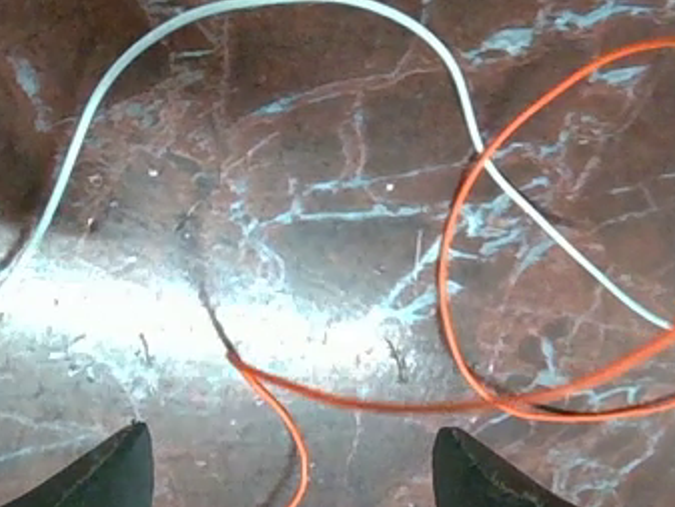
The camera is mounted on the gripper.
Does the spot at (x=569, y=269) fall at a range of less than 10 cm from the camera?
No.
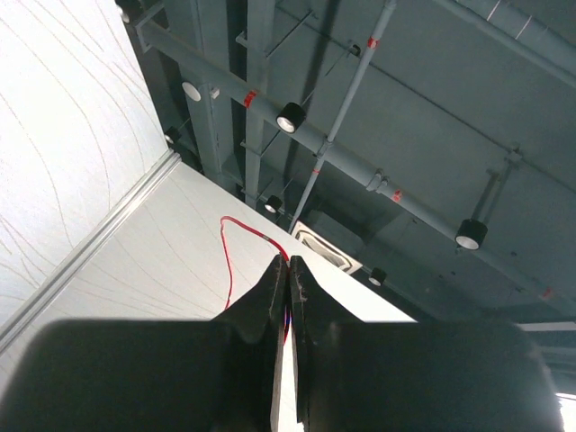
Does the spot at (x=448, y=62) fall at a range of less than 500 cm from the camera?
Yes.
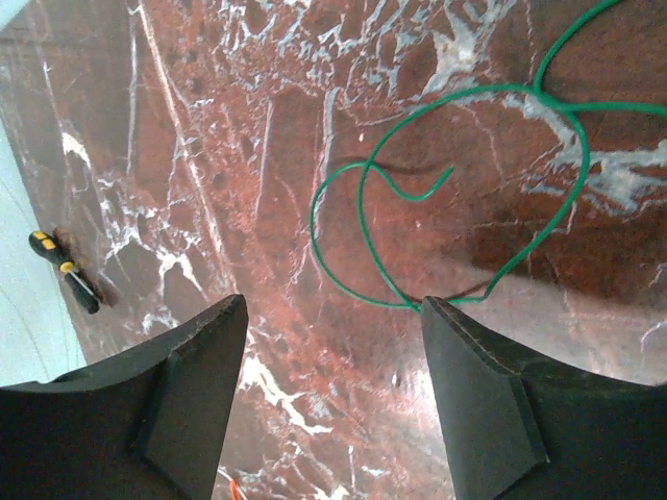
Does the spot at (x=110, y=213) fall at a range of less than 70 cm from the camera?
Yes.
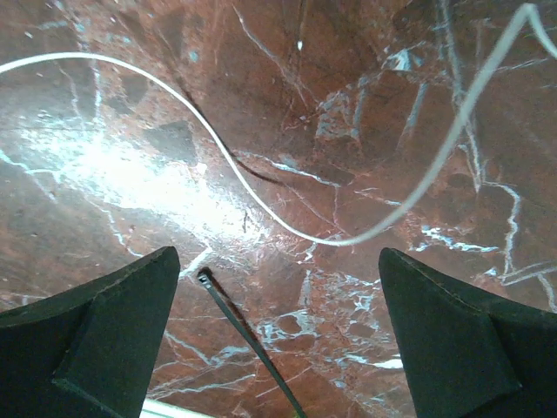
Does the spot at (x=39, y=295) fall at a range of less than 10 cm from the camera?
No.
